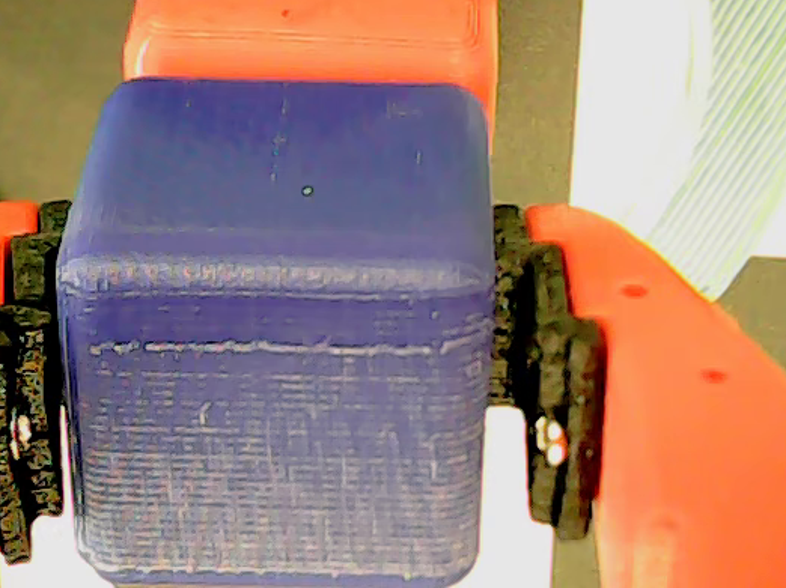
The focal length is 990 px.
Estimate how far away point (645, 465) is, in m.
0.085
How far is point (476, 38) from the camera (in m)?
0.142
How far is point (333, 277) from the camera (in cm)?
10.0
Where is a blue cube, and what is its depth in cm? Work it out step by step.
Pixel: (274, 272)
Edges: (60, 331), (491, 335)
Apparent size = sqrt((491 - 60)^2 + (335 - 331)^2) = 431 px
True size: about 4.5 cm
Depth = focal length * true size / apparent size = 990 * 4.5 / 431 = 10.3 cm
